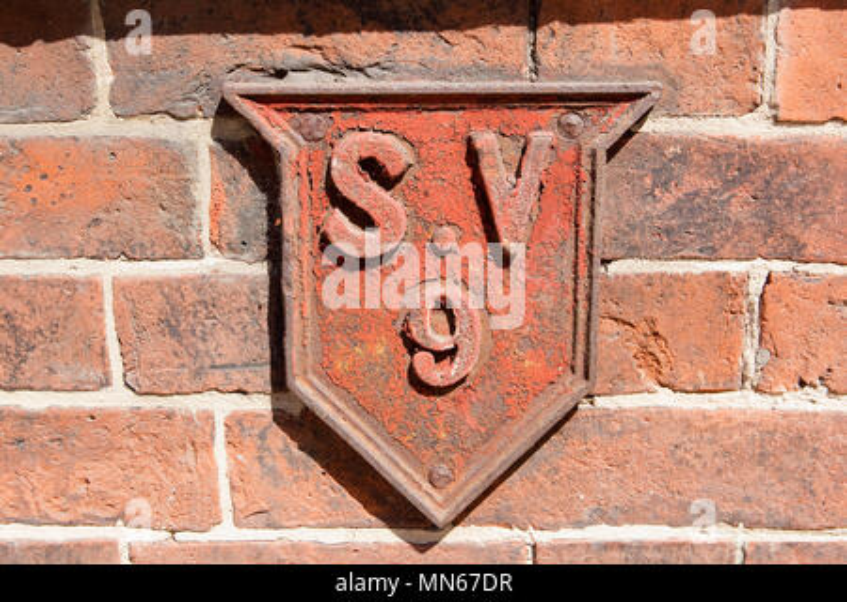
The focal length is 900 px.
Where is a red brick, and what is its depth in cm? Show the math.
Location: (326, 554)
Edge pixels: (130, 554), (526, 554)
Span in pixels = 526 − 130 = 396 px
Actual span ≈ 22.0 cm
Depth = focal length × actual span / span in pixels = 900 × 22.0 / 396 = 50.0 cm
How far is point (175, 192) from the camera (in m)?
0.466
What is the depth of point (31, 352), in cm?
48.3
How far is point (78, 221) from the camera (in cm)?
47.0
